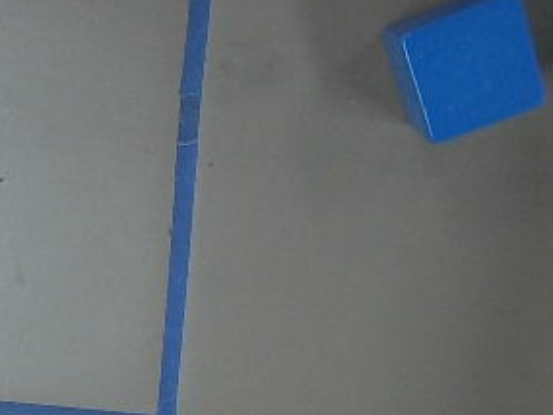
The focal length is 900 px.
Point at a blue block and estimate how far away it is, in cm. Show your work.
Position in the image: (462, 59)
Endpoints: (447, 6), (487, 125)
Span in pixels = sqrt((487 - 447)^2 + (125 - 6)^2) = 126 px
Real span: about 5.2 cm
Depth = focal length * real span / span in pixels = 900 * 5.2 / 126 = 37.1 cm
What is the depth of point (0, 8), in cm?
42.9
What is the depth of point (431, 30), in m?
0.37
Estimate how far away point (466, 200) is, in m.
0.44
